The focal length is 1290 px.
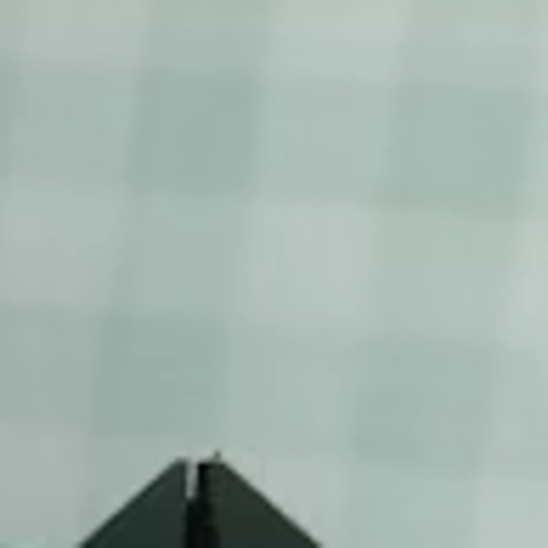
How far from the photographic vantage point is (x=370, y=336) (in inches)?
15.81

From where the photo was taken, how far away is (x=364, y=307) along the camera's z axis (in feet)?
1.318

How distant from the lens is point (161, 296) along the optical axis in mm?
408

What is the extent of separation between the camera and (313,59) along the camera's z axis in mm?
404

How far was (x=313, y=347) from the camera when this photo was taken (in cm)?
40.3

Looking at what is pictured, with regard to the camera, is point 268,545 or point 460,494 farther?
point 460,494

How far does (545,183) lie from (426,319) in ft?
0.177

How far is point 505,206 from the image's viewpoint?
397 mm

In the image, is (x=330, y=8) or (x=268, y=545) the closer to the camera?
(x=268, y=545)

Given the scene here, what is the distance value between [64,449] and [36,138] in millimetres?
100

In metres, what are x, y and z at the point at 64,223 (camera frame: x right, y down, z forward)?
(-0.067, -0.016, 0.411)

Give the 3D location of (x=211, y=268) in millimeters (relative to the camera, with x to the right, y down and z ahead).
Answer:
(-20, -2, 406)

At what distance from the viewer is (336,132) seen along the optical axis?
40.3 cm

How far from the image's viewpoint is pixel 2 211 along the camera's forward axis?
413mm

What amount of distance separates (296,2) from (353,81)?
3.1 cm

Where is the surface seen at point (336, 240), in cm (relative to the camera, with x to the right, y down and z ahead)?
(1.9, -1.1, 40.3)

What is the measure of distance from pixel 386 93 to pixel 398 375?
0.087 metres

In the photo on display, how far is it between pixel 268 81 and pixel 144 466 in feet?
0.418

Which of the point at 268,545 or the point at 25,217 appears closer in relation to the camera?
the point at 268,545

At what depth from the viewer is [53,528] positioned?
41.1 cm

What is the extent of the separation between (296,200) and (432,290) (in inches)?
1.97
